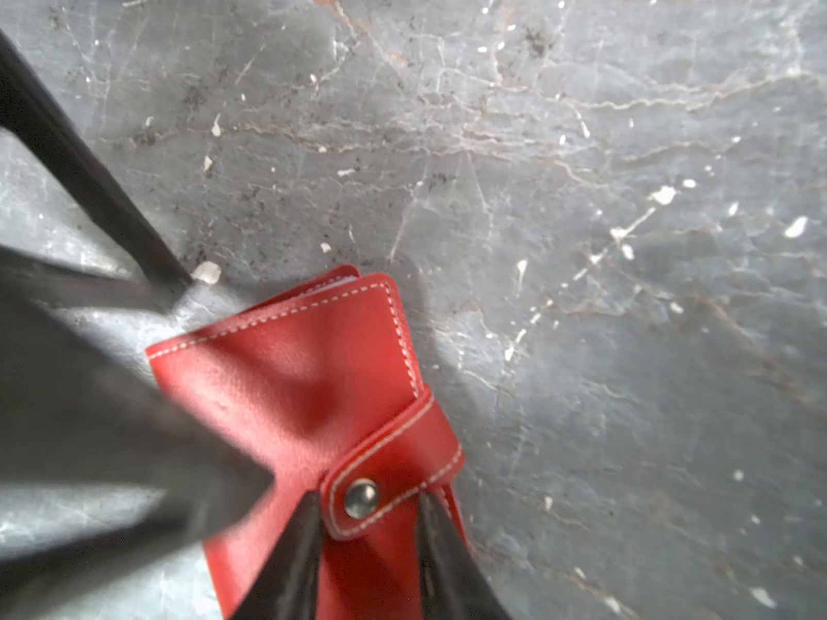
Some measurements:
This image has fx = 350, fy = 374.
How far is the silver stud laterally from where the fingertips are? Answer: left by 1 mm
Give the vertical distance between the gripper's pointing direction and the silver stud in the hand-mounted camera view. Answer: up by 9 mm
